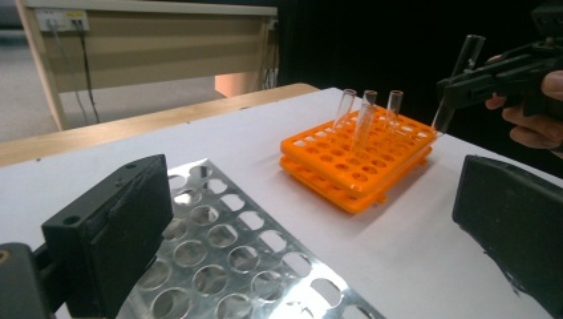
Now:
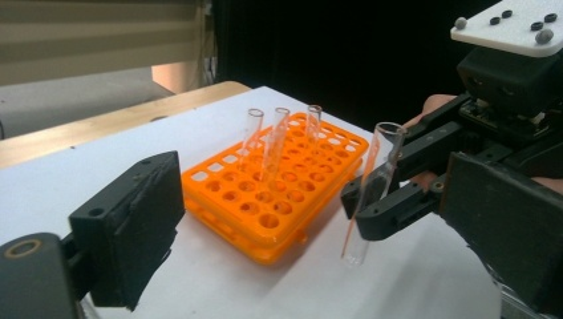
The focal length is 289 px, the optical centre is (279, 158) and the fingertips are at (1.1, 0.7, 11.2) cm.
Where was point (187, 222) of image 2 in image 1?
[284, 181]
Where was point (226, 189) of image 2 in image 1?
[321, 153]
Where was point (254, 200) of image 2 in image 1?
[345, 162]
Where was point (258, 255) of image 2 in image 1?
[348, 205]
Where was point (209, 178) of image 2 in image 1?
[307, 145]
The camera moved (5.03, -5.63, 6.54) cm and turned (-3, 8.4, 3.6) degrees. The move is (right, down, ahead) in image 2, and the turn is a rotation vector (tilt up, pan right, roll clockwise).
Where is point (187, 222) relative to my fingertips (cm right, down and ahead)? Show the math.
Match in image 1: (284, 181)
Lens distortion: small
Corrected for the turn = (284, 181) rotated by (3, -8.4, -3.6) degrees = (242, 167)
Shift in x = 242 - 187 = 55 px
Pixels from centre = 242 - 279 = -37 px
Depth = (focal length * move right - pixels from centre * move ahead) / shift = (289 * 5.03 - (-37) * 6.54) / 55 = (1453.67 - (-241.98)) / 55 = 1695.65 / 55 = 30.8 cm
Right of the camera = (x - centre x) * depth / focal length = (187 - 279) * 30.8 / 289 = -9.8 cm
Down from the camera = (y - centre y) * depth / focal length = (222 - 158) * 30.8 / 289 = 6.8 cm
Offset = (right, down, depth) - fingertips = (-9.8, 6.8, 30.8) - (1.1, 0.7, 11.2) = (-10.9, 6.1, 19.6) cm
Would closing now pinch that exact spot? no
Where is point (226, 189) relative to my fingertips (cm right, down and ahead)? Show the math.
Match in image 1: (321, 153)
Lens distortion: small
Corrected for the turn = (321, 153) rotated by (3, -8.4, -3.6) degrees = (278, 137)
Shift in x = 278 - 226 = 52 px
Pixels from centre = 278 - 279 = -1 px
Depth = (focal length * move right - pixels from centre * move ahead) / shift = (289 * 5.03 - (-1) * 6.54) / 52 = (1453.67 - (-6.54)) / 52 = 1460.21 / 52 = 28.1 cm
Right of the camera = (x - centre x) * depth / focal length = (226 - 279) * 28.1 / 289 = -5.2 cm
Down from the camera = (y - centre y) * depth / focal length = (189 - 158) * 28.1 / 289 = 3.0 cm
Offset = (right, down, depth) - fingertips = (-5.2, 3.0, 28.1) - (1.1, 0.7, 11.2) = (-6.3, 2.3, 16.9) cm
Would closing now pinch that exact spot? no
